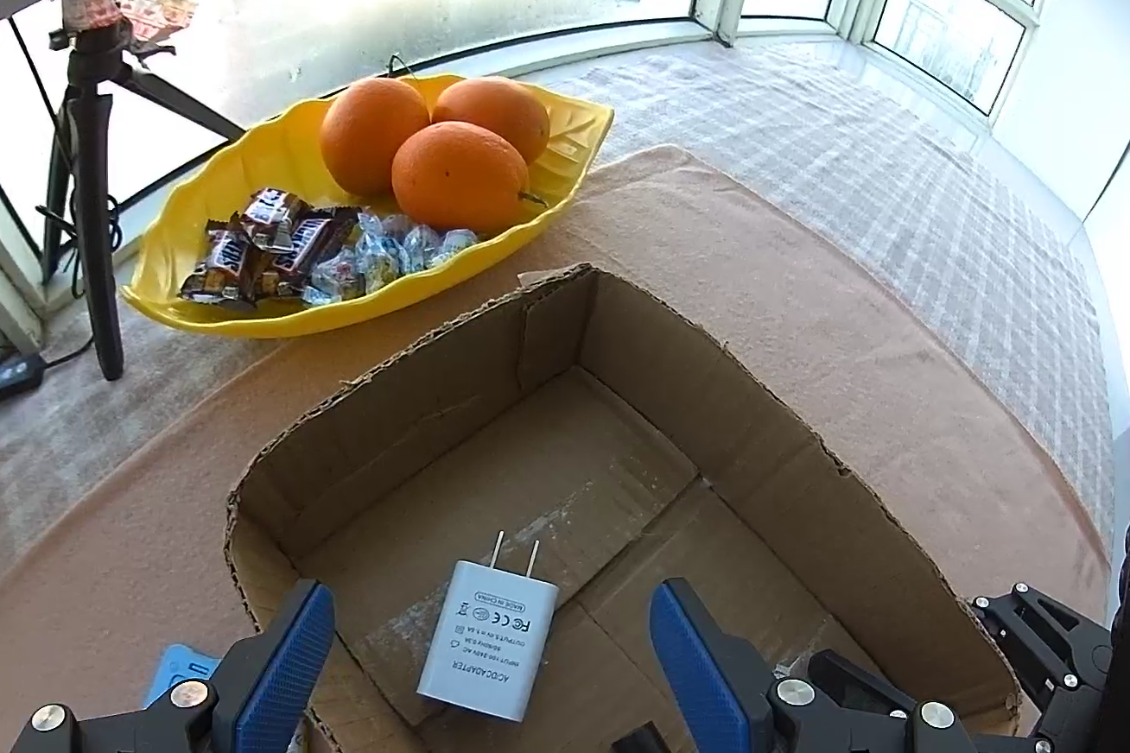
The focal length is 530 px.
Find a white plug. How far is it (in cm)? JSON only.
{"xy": [495, 613], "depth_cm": 16.1}
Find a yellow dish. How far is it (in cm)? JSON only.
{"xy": [279, 154], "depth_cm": 29.6}
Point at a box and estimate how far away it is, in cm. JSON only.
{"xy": [572, 414], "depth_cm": 22.8}
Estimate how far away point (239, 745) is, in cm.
6.3
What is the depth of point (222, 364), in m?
0.25
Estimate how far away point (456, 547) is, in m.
0.20
